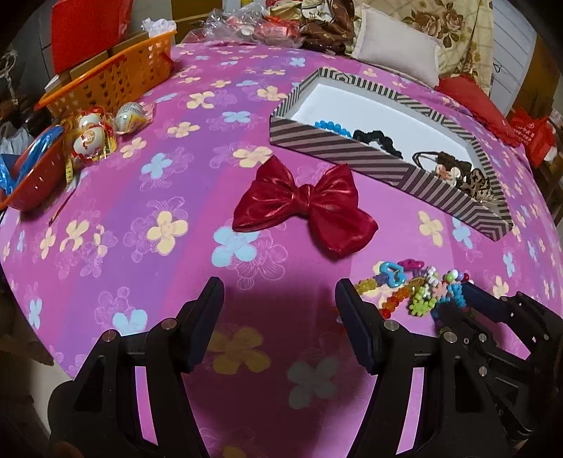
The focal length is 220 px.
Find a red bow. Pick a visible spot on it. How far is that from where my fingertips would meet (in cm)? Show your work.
Where the fingertips would meet: at (278, 287), depth ≈ 13.1 cm
Red bow: at (339, 224), depth ≈ 15.5 cm
Forward = object depth - fingertip depth = 15.5 - 13.1 = 2.4 cm
Right of the fingertips ≈ 4.4 cm
Down from the fingertips ≈ -3.9 cm
Straight-line distance = √(forward² + right² + down²) = √(2.4² + 4.4² + (-3.9)²) = 6.4 cm
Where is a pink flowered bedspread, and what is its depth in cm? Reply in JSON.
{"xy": [141, 234], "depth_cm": 16.2}
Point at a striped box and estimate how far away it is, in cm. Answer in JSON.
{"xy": [331, 147], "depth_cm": 19.7}
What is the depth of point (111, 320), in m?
0.12
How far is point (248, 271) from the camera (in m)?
0.15
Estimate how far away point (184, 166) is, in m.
0.20
